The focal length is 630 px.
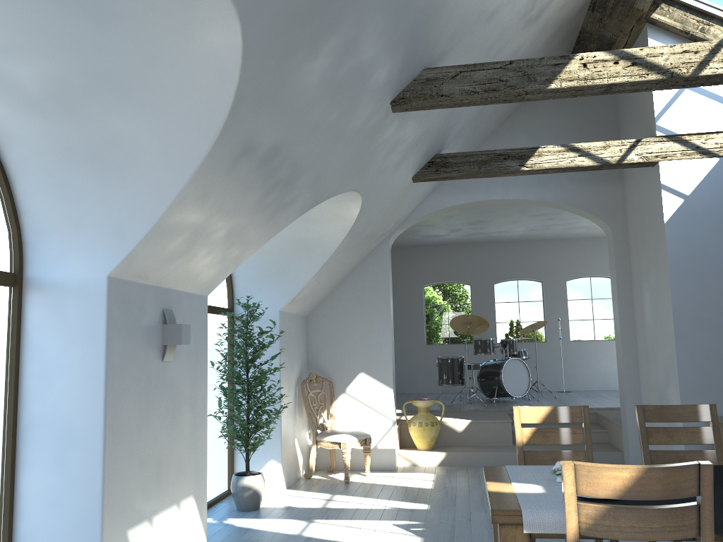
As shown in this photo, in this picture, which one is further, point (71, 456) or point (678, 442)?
point (678, 442)

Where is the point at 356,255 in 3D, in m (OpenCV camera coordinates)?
(-0.05, -0.17, 7.12)

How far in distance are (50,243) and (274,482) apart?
374 centimetres

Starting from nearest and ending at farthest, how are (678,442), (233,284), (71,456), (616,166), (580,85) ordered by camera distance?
(71,456)
(678,442)
(580,85)
(616,166)
(233,284)

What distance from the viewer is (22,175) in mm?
3290

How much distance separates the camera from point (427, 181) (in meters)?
6.45

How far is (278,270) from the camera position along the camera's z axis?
642cm

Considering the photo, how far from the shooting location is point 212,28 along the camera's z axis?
2578 mm

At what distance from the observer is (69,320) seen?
10.9 feet

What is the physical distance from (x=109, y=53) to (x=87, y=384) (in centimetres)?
166

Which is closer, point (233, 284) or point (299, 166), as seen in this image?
point (299, 166)

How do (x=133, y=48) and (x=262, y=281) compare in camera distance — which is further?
(x=262, y=281)

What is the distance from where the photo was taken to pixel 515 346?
10300 millimetres

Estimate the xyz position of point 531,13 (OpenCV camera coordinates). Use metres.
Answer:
(1.40, -2.13, 5.17)

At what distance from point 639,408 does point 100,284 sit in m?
3.25

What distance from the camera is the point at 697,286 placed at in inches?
227

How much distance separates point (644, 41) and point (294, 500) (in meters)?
5.63

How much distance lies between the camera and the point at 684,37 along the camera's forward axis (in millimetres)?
6032

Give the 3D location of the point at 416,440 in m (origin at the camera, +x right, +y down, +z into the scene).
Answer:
(0.67, 2.05, 7.57)

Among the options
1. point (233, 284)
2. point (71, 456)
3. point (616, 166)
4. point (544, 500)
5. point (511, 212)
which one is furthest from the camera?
point (511, 212)

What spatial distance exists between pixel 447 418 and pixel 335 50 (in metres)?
5.92

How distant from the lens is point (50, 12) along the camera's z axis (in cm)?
246

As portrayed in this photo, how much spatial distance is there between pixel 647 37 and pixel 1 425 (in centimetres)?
627
